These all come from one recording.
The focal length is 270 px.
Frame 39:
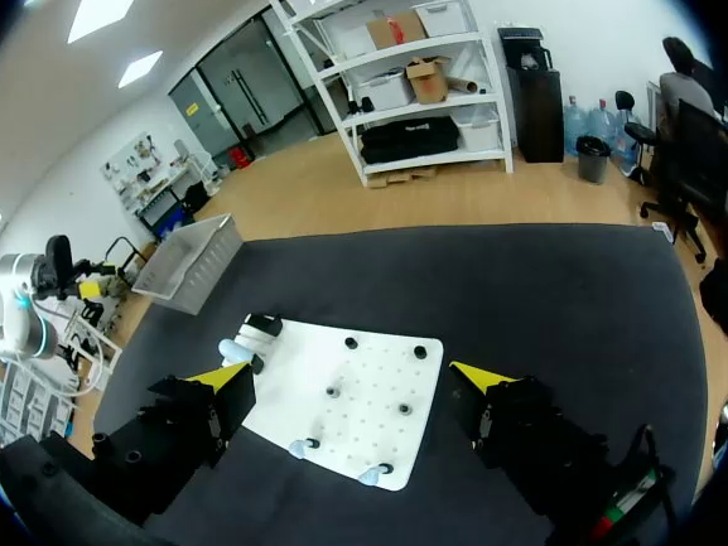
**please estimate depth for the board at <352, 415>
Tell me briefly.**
Estimated at 0.24 meters.

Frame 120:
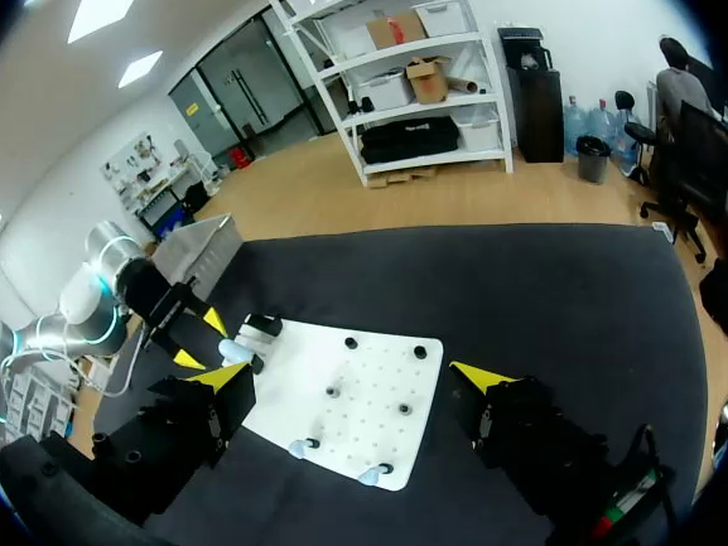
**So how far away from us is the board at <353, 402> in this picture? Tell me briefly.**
0.25 meters from the camera.

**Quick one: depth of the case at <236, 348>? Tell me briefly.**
Around 0.30 meters.

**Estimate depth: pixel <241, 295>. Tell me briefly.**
I'd say 0.45 meters.

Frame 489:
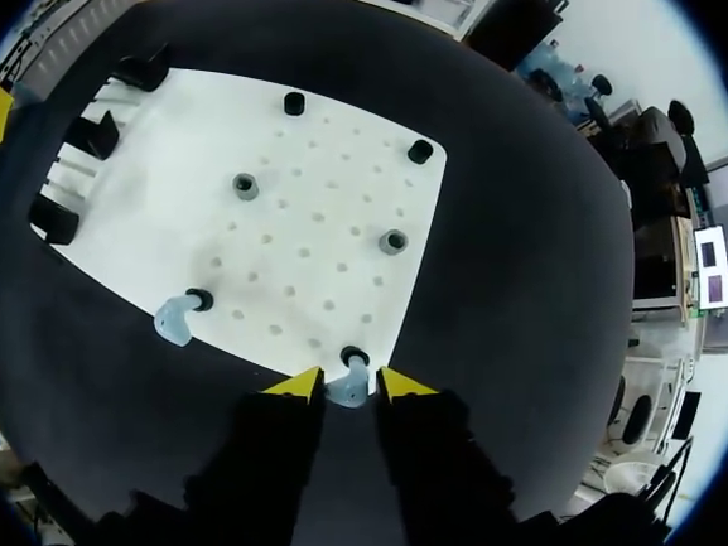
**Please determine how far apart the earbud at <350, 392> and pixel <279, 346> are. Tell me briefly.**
approx 0.04 meters

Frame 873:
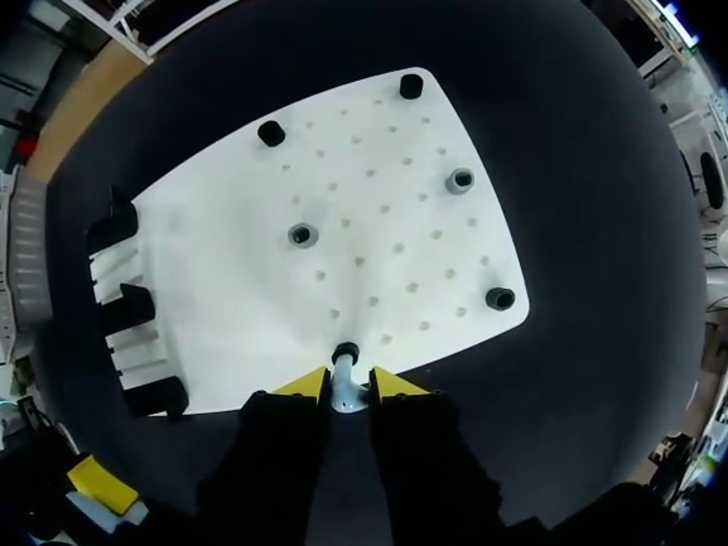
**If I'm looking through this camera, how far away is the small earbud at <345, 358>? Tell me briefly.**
Looks like 0.12 meters.

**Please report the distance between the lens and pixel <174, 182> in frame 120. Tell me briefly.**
I'd estimate 3.61 meters.

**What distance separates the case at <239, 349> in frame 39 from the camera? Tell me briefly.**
The depth is 0.30 meters.

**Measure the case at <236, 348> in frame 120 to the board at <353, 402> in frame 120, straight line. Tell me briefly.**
They're about 0.16 meters apart.

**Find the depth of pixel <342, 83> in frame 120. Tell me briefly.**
The depth is 2.68 meters.

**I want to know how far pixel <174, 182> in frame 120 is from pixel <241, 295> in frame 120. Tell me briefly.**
Around 4.70 meters, point to point.

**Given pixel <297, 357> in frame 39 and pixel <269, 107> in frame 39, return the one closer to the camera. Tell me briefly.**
Pixel <297, 357> in frame 39 is nearer the lens.

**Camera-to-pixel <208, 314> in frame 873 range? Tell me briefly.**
That's 0.13 meters.

